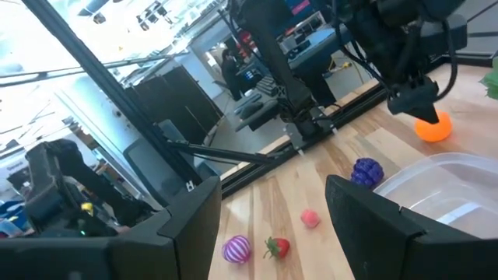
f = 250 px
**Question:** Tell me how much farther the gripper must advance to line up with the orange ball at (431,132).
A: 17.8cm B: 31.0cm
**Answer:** B

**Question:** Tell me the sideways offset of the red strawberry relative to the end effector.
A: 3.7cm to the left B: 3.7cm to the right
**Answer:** B

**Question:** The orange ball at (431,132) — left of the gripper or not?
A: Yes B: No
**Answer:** B

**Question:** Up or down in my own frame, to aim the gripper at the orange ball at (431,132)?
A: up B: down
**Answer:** B

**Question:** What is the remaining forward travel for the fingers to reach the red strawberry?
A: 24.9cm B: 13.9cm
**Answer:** A

